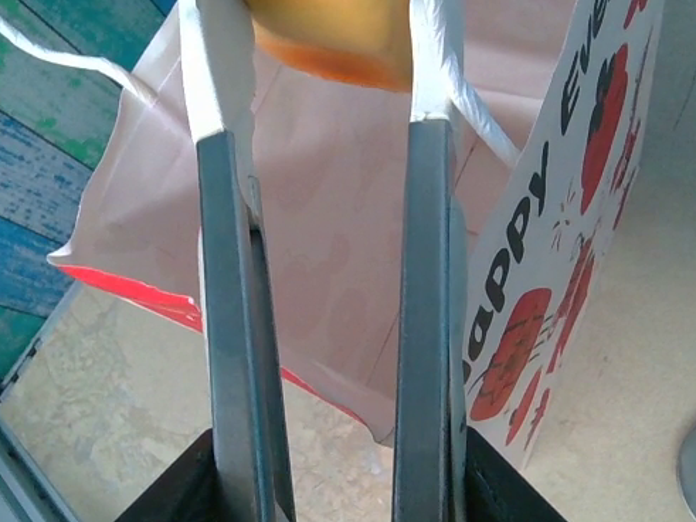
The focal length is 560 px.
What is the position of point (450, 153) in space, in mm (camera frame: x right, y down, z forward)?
(17, -18, 95)

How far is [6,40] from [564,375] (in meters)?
0.481

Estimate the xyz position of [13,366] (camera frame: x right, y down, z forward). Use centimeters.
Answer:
(-36.0, 11.4, 58.1)

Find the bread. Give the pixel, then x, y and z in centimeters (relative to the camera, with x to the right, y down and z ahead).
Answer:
[323,0], at (-0.5, -5.6, 11.9)

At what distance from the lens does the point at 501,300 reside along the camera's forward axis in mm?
138

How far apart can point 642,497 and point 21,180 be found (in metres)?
0.536

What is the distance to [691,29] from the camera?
38.5cm

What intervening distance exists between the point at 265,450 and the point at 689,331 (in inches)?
12.62

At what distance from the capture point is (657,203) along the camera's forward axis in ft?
1.163

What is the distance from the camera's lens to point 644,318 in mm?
335

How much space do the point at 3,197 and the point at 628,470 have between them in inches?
20.80

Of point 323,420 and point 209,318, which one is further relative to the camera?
point 323,420

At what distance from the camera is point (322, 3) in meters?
0.120

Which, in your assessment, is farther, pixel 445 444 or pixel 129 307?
pixel 129 307

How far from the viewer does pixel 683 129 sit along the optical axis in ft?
1.195

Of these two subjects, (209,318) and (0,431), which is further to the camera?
(0,431)

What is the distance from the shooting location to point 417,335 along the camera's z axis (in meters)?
0.083

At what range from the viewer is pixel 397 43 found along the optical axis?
0.407ft
